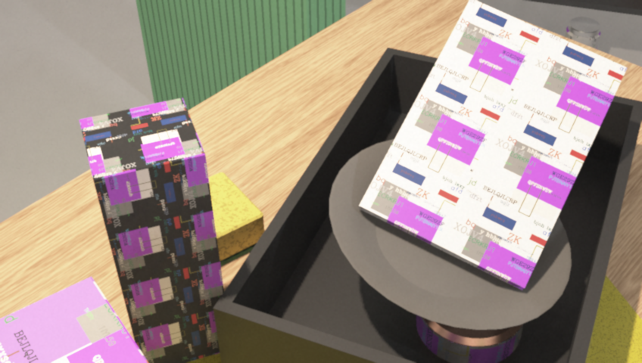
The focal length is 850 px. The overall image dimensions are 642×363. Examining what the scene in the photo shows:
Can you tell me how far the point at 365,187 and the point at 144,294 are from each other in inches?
8.11

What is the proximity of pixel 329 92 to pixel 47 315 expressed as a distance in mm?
632

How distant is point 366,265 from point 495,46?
22.5cm

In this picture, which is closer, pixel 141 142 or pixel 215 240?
pixel 141 142

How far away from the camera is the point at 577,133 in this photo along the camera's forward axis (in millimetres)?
697

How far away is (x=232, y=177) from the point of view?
0.85 meters

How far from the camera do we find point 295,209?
70.8cm

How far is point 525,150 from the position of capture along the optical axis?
27.29 inches

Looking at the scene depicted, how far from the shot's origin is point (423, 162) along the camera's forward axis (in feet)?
2.27

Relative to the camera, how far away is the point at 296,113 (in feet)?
3.04

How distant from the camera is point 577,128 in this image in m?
0.70

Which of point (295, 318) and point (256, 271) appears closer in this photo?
point (256, 271)

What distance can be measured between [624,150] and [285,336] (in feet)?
1.17

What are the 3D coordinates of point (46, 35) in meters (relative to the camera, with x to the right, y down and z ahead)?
(-0.798, -0.426, 2.465)

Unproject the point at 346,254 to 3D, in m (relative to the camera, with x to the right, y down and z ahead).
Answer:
(0.019, 0.055, 0.640)

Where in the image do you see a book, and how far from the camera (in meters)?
[494,142], 0.696 meters

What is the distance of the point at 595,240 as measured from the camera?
769 millimetres

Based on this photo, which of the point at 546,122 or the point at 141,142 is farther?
the point at 546,122
